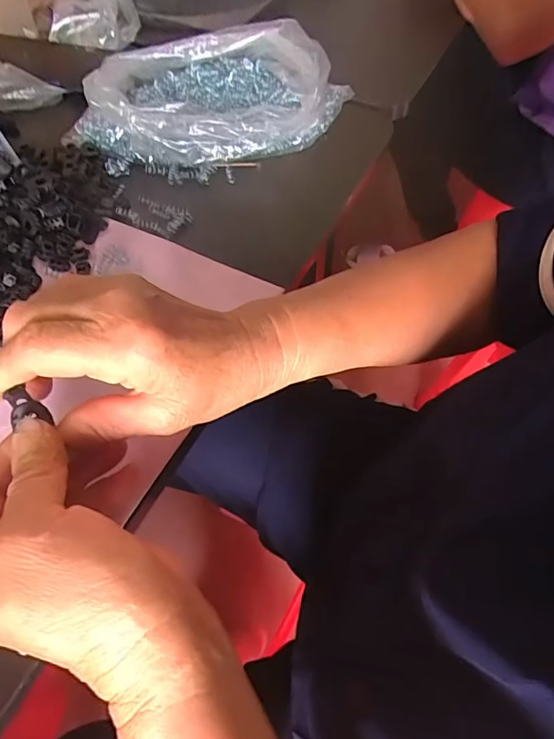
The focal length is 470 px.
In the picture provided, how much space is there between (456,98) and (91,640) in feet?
2.243

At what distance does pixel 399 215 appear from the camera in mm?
1586

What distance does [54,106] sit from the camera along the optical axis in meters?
0.494

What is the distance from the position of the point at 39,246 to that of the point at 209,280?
0.133 metres

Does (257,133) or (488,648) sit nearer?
(488,648)

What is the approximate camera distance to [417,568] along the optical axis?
0.229m

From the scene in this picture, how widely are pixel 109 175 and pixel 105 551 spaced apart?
351mm

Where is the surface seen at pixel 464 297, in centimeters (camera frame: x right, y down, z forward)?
(12.2, -4.7, 30.5)

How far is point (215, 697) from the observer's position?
0.580 feet

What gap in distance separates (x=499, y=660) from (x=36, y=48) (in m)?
0.682

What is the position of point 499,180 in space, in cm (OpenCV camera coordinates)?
(37.9, -32.2, 80.2)

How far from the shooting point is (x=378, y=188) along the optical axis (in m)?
1.434

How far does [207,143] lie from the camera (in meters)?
0.402

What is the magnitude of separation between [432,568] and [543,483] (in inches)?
2.50

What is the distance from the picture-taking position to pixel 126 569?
17.7 cm

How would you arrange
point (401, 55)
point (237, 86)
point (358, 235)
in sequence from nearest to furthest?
point (237, 86)
point (401, 55)
point (358, 235)

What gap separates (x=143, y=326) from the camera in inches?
7.85

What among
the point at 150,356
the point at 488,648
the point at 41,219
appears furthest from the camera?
the point at 41,219

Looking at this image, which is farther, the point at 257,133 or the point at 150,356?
the point at 257,133

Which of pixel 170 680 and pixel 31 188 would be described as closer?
pixel 170 680

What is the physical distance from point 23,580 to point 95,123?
1.349 feet

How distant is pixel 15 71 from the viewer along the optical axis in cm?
44.6

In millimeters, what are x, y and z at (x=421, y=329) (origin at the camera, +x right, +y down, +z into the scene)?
(93, -26, 304)
